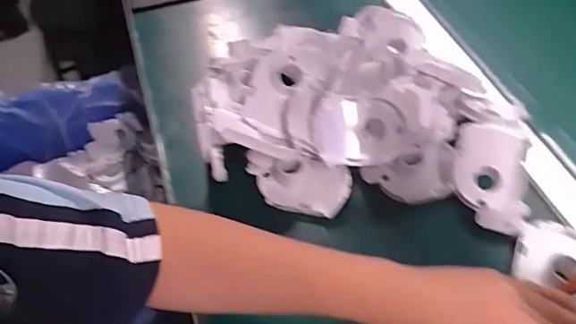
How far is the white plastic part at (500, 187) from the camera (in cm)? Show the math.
Edges: (492, 124), (493, 231)
True size ≈ 10.2 cm
Size in pixels = √((493 - 492)² + (231 - 124)²) = 107 px
Focal length ≈ 500 px
Distance = focal length · true size / size in pixels = 500 · 10.2 / 107 = 47.7 cm
